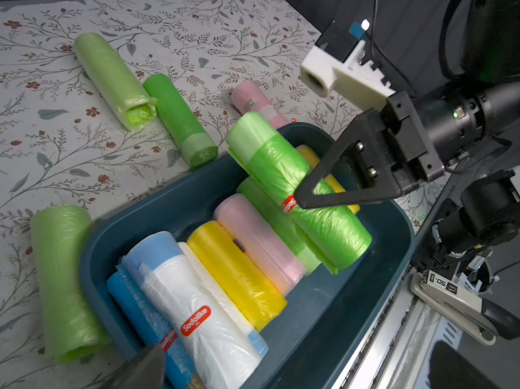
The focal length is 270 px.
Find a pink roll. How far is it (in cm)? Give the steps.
Position in the image: (260, 239)
Edges: (223, 200), (296, 283)
Apparent size = √((296 − 223)² + (283 − 200)²) = 111 px
Physical size ≈ 12.6 cm
Depth = focal length × physical size / apparent size = 270 × 12.6 / 111 = 30.6 cm
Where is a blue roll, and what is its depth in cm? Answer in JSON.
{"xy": [138, 305], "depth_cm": 24.5}
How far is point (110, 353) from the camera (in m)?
0.260
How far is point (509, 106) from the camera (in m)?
0.202
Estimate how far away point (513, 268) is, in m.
0.532
